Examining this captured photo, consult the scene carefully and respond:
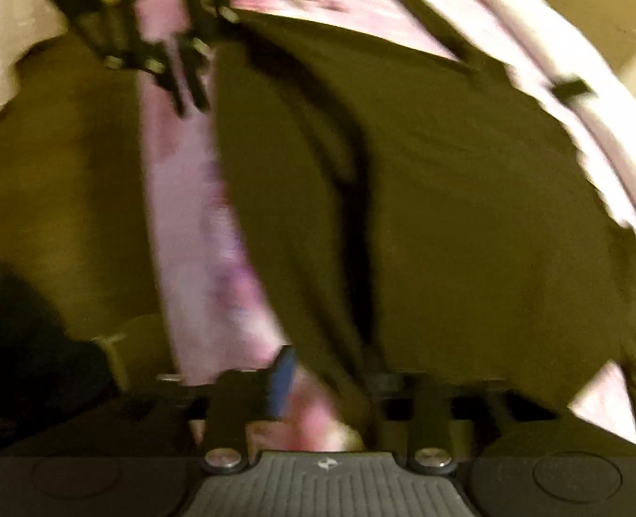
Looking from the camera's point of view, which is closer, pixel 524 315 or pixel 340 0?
pixel 524 315

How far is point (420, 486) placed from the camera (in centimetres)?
4.6

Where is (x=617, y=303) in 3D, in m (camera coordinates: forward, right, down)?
(0.353, 0.414, 0.054)

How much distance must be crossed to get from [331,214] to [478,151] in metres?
0.228

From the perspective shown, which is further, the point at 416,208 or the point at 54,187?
the point at 54,187

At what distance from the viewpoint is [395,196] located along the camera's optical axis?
0.265 meters

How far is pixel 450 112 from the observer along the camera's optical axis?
0.373 meters

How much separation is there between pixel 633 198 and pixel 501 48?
0.496 meters

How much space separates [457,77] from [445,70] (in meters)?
0.021

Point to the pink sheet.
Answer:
(200, 238)

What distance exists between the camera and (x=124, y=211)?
0.742 m

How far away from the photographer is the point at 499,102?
1.524 feet

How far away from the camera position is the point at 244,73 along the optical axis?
274 millimetres

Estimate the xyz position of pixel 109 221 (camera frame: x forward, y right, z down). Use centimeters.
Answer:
(71.7, -48.8, -9.3)

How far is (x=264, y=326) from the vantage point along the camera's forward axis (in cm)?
19.4

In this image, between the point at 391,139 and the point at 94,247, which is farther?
the point at 94,247

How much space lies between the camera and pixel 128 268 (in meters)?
0.689

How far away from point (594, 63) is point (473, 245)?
3.514 ft
